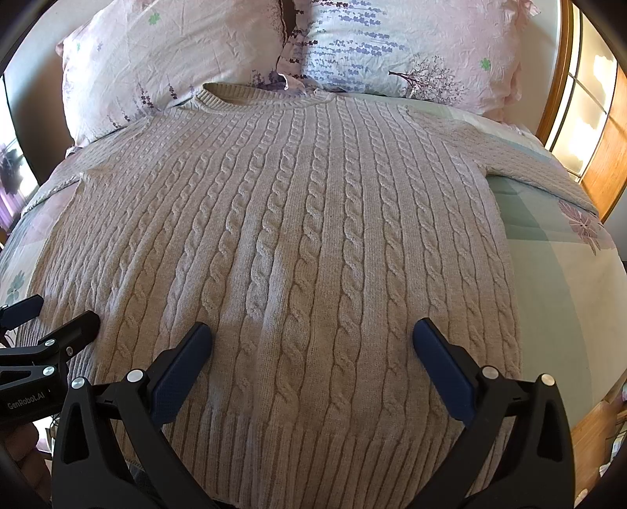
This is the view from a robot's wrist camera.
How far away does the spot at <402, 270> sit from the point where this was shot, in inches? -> approximately 5.5 inches
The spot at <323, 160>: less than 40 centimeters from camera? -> yes
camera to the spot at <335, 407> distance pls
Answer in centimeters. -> approximately 9.7 centimeters
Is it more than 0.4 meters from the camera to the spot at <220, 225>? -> no
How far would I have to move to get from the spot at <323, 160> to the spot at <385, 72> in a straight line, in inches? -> approximately 9.3 inches
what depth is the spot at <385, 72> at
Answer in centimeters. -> approximately 28.5 centimeters
